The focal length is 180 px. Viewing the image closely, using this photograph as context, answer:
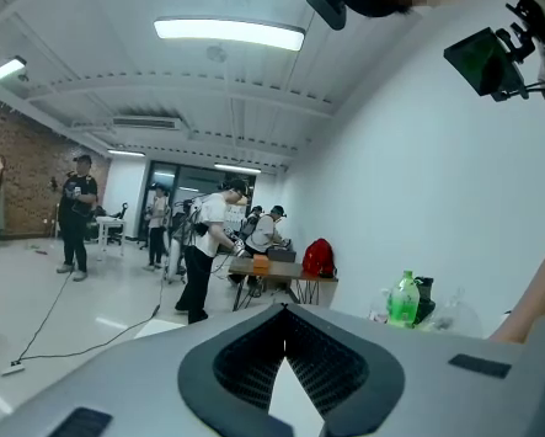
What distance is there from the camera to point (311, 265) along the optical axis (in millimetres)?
1758

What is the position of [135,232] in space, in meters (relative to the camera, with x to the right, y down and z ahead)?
(-3.701, 0.376, 4.452)

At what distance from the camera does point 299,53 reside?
5.109ft

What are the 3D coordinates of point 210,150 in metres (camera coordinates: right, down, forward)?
(-1.522, -1.661, 4.330)

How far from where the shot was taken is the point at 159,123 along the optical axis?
283.5 cm

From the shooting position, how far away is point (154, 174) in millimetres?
4362

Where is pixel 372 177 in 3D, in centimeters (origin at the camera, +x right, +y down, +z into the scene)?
(79.8, -32.7, 136.0)

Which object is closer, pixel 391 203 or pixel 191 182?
pixel 391 203

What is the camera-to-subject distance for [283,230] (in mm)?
4414

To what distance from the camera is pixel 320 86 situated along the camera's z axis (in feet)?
6.614

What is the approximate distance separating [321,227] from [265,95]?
1859 millimetres

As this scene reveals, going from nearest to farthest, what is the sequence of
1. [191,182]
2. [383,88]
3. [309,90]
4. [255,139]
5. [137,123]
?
[383,88] → [309,90] → [137,123] → [255,139] → [191,182]

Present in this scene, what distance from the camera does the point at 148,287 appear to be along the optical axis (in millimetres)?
2370

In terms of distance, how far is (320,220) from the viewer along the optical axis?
7.568ft

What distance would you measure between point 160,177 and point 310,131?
383.5 centimetres

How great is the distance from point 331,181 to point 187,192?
3.753 metres

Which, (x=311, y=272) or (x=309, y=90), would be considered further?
(x=309, y=90)

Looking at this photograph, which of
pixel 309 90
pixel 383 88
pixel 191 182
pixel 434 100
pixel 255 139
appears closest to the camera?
pixel 434 100

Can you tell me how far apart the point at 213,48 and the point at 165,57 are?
3.435ft

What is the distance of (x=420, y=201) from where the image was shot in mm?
871

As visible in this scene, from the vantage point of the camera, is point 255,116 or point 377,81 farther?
point 255,116

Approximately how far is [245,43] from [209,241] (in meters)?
2.054

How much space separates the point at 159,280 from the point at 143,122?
275.1cm
